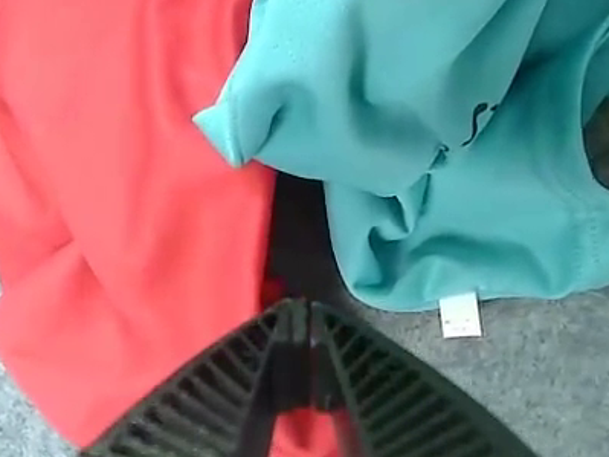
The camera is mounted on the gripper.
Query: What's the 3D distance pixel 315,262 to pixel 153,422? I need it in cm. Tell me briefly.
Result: The distance of pixel 315,262 from pixel 153,422 is about 17.6 cm.
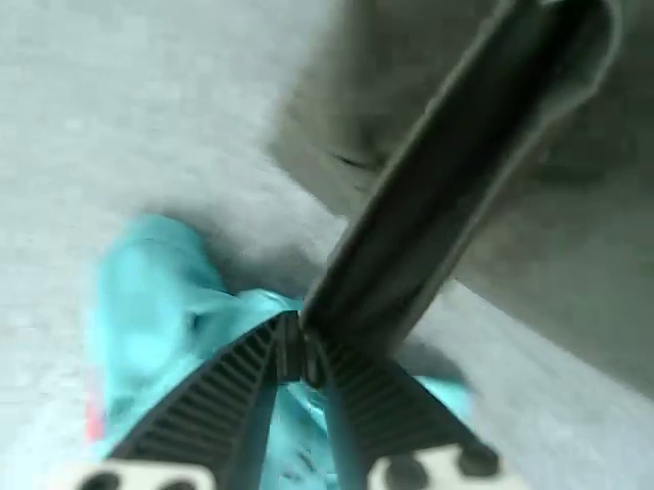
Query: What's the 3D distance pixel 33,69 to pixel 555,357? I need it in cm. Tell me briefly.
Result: The distance of pixel 33,69 from pixel 555,357 is about 36.9 cm.
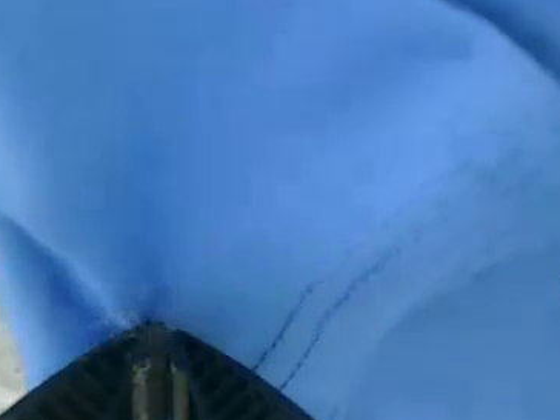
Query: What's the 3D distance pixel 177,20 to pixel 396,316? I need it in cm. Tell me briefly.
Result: The distance of pixel 177,20 from pixel 396,316 is about 6.6 cm.
